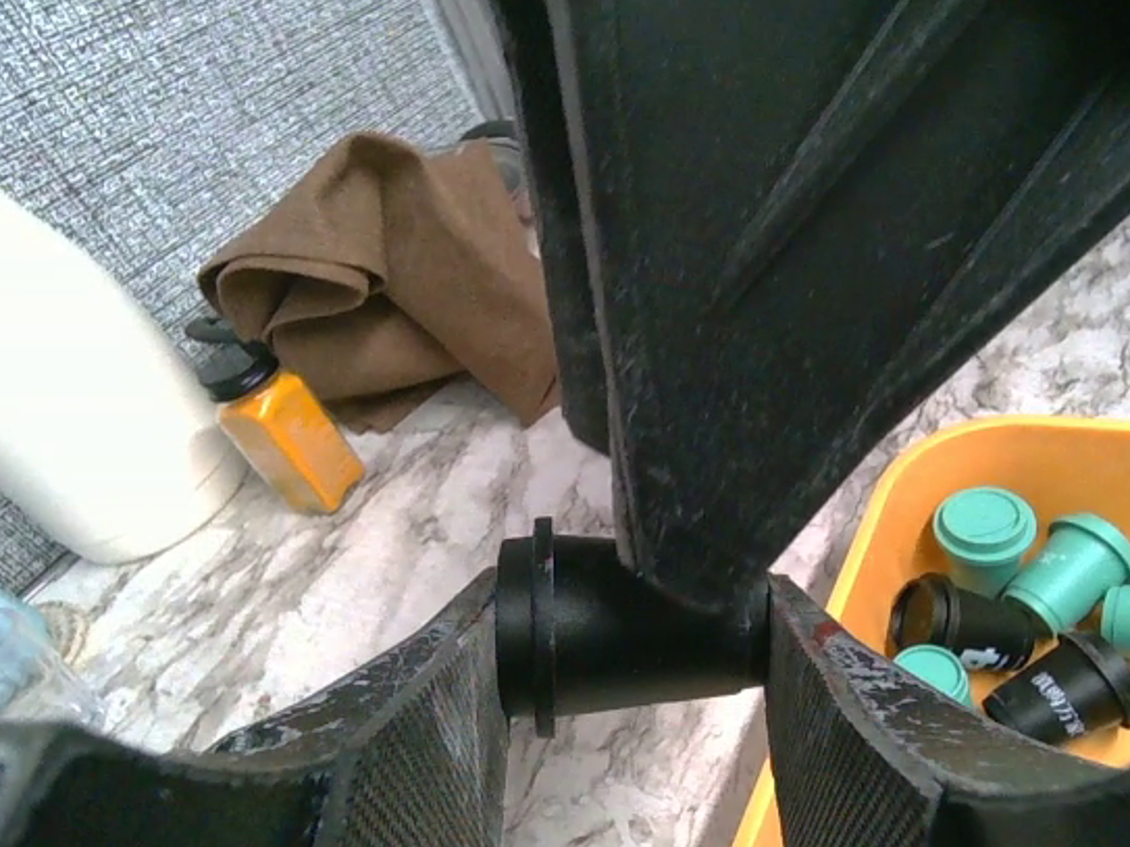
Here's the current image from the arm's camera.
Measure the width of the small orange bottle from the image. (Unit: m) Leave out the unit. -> 0.054
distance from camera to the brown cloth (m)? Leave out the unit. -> 0.489
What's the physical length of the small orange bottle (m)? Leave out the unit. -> 0.113
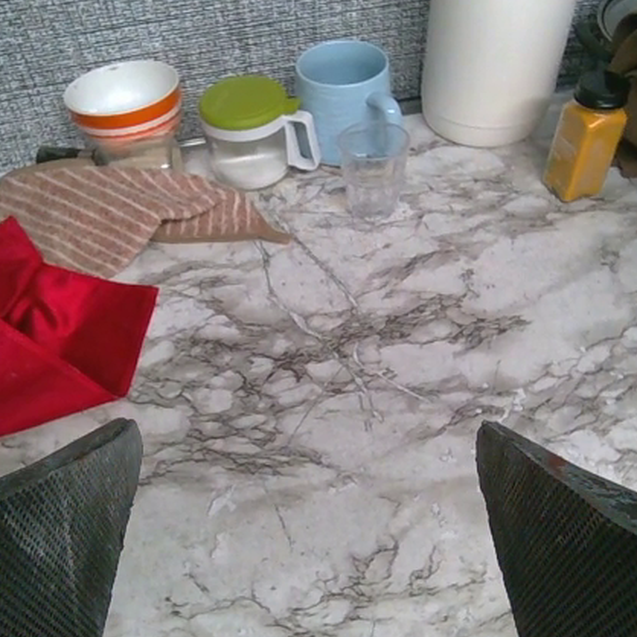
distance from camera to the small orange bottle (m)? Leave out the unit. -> 0.504
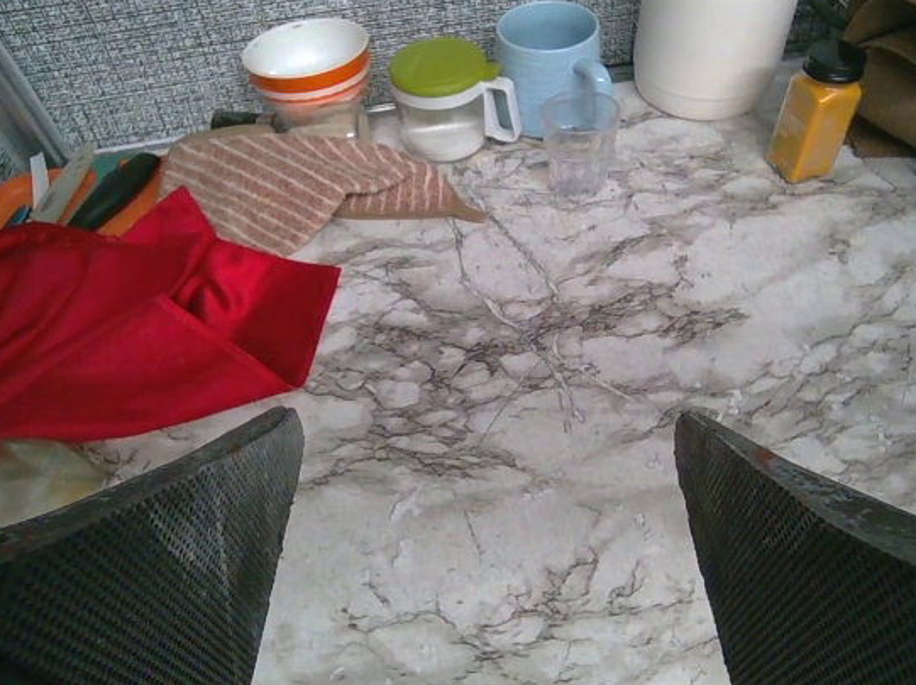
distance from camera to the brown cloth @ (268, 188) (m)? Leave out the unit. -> 0.536
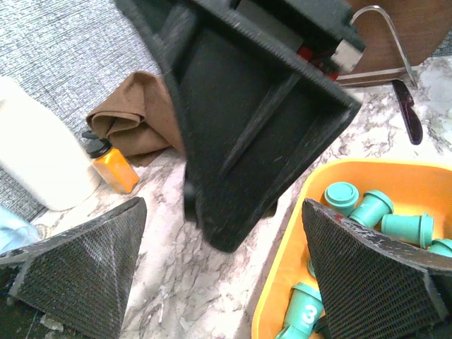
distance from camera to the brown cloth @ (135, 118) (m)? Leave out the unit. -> 0.476
